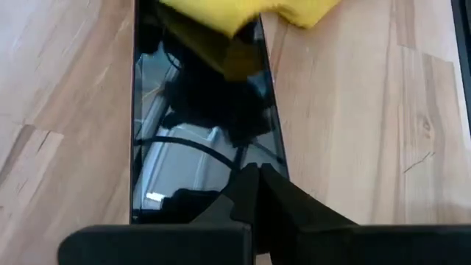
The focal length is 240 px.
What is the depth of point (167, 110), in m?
0.14
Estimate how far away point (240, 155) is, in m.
0.13
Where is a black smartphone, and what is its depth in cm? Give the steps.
Location: (207, 131)
Endpoints: (132, 111), (277, 114)
Apparent span = sqrt((277 - 132)^2 + (114 - 111)^2) = 145 px
True span: about 8.4 cm
Depth = focal length * true span / apparent span = 240 * 8.4 / 145 = 13.9 cm
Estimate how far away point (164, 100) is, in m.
0.14
